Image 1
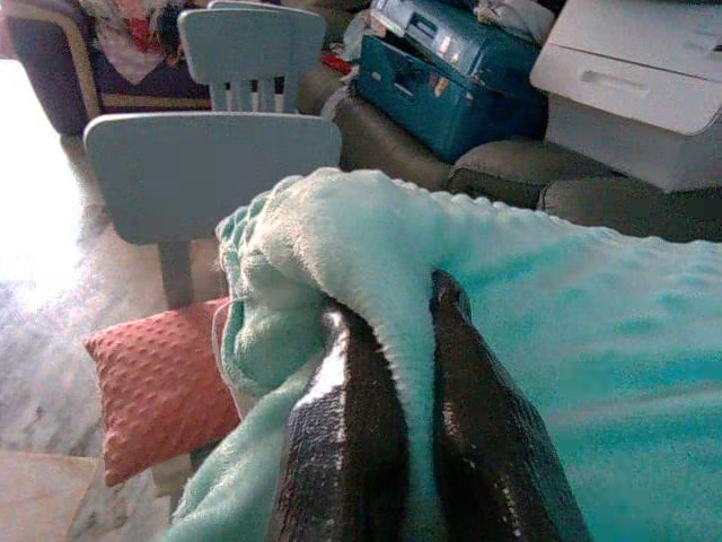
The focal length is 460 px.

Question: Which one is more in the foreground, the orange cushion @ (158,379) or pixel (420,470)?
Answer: Pixel (420,470)

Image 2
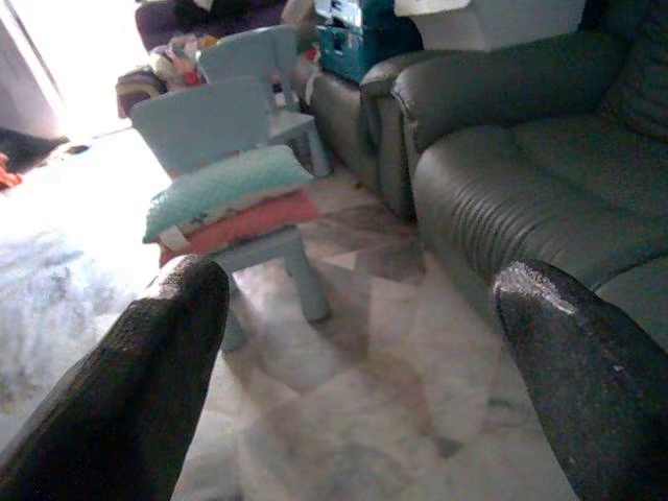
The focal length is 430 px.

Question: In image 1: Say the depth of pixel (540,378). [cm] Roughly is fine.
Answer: Approx. 10 cm

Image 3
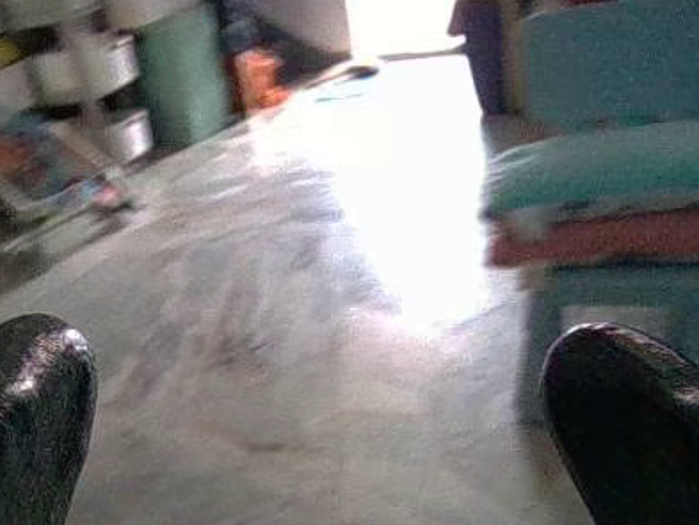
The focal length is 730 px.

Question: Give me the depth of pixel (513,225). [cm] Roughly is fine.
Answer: Approx. 117 cm

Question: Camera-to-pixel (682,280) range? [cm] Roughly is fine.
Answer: Approx. 115 cm

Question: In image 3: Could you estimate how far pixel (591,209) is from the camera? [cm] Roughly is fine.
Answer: Approx. 116 cm

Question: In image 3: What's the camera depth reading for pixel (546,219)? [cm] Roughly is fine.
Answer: Approx. 117 cm

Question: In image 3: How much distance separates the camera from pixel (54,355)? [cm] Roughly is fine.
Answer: Approx. 9 cm

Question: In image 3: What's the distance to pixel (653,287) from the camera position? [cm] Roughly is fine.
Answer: Approx. 115 cm

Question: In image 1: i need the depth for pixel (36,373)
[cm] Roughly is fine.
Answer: Approx. 101 cm

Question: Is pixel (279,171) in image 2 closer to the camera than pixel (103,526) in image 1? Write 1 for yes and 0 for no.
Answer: 0

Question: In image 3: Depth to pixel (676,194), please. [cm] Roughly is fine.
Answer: Approx. 112 cm

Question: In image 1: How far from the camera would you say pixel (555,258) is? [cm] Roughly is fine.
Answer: Approx. 14 cm

